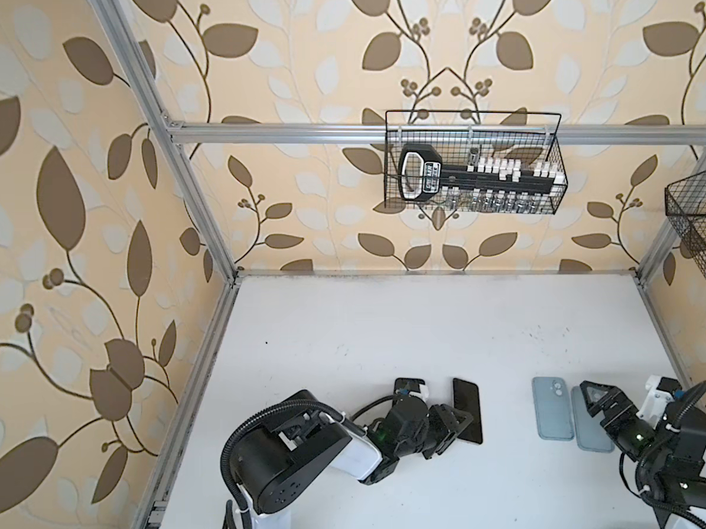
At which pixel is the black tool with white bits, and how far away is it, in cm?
(486, 182), 84.0 cm
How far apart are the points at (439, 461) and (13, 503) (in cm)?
66.6
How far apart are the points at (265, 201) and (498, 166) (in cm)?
59.0
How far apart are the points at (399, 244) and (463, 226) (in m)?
0.178
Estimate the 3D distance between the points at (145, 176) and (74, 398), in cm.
46.4
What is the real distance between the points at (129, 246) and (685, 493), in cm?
102.5
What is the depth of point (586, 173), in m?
1.021
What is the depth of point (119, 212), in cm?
81.8
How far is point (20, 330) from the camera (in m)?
0.612
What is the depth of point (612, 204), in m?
1.088
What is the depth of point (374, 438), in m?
0.766
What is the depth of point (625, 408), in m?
0.726
